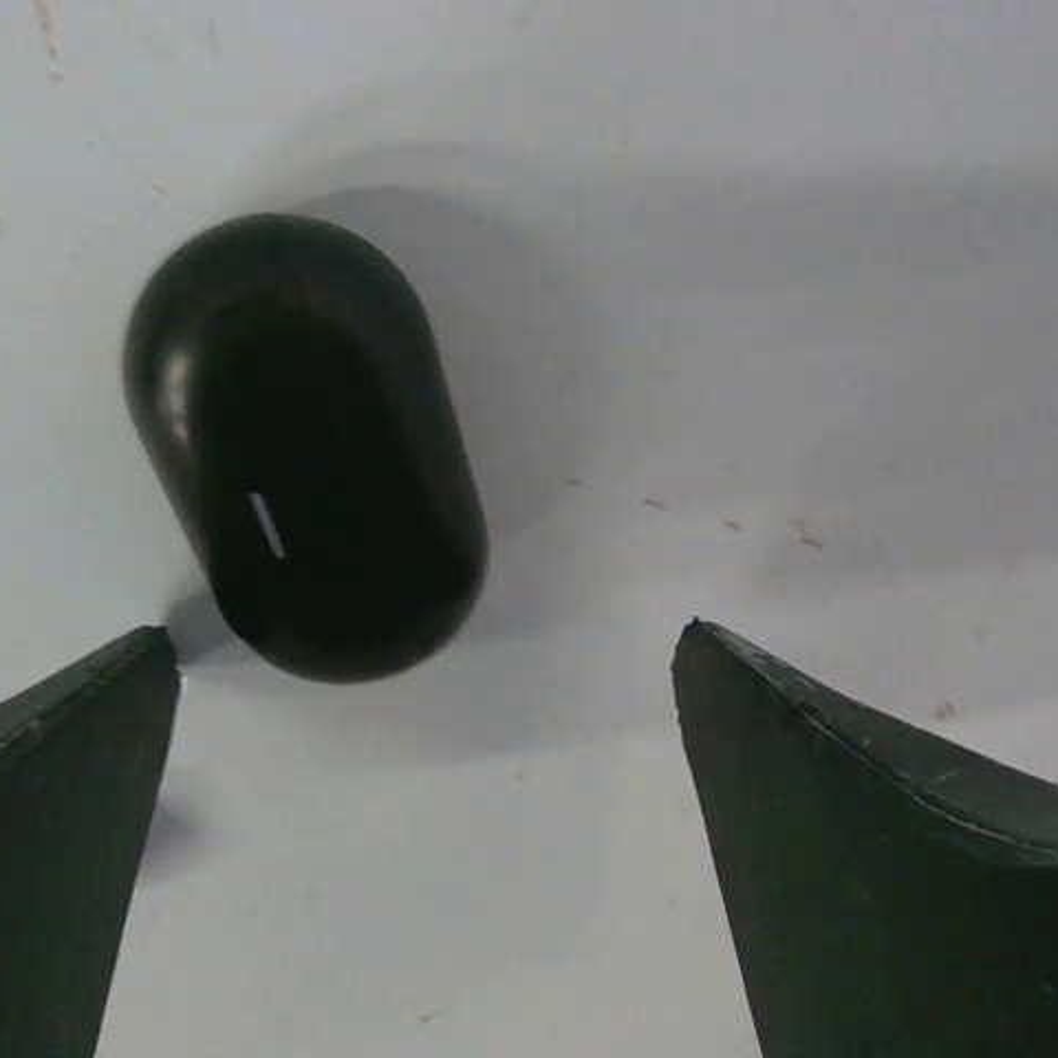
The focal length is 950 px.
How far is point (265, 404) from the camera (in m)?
0.111
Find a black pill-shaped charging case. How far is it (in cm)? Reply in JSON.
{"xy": [283, 369], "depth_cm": 10.9}
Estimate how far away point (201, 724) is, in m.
0.159
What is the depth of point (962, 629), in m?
0.180
